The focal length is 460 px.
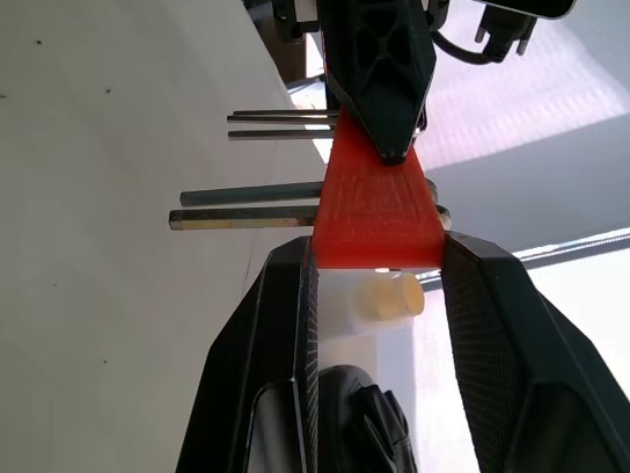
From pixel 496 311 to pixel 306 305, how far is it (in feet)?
0.095

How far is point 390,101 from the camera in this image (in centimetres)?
11.1

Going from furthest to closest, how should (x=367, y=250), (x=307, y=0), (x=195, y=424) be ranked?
1. (x=307, y=0)
2. (x=367, y=250)
3. (x=195, y=424)

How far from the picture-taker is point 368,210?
0.331ft

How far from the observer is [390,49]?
4.31 inches

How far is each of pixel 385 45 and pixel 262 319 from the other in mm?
74

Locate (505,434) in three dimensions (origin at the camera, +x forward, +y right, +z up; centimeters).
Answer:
(6.6, 2.7, -2.8)

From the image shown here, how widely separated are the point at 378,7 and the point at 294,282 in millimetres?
74

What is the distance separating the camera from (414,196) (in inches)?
4.07

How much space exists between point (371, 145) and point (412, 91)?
0.054 ft

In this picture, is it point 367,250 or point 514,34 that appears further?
point 514,34

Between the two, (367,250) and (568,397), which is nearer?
(568,397)

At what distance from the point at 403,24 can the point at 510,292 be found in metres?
0.071

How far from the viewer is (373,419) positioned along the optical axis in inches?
18.61

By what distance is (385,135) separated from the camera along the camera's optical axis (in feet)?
0.364

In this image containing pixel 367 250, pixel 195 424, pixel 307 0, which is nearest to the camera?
pixel 195 424

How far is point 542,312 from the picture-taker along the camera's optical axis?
67 millimetres

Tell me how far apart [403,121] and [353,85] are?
0.050 ft

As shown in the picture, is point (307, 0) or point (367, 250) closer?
point (367, 250)

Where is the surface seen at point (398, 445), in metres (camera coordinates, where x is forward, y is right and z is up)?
(0.470, 0.086, -0.213)

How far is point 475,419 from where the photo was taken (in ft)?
0.252

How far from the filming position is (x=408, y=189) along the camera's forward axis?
0.105 m

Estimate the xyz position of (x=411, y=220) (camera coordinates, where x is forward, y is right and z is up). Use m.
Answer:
(0.098, 0.021, 0.003)
